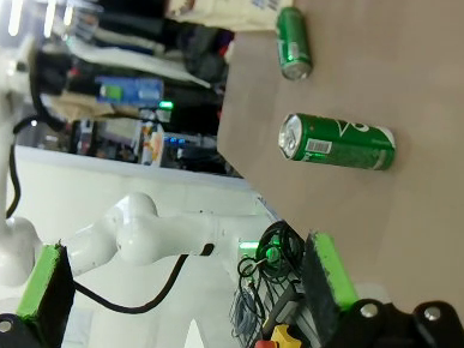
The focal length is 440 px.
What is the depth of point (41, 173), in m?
1.80
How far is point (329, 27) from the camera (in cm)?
65.6
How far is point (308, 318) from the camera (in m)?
0.75
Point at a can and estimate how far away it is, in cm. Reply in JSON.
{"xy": [308, 138], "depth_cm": 43.1}
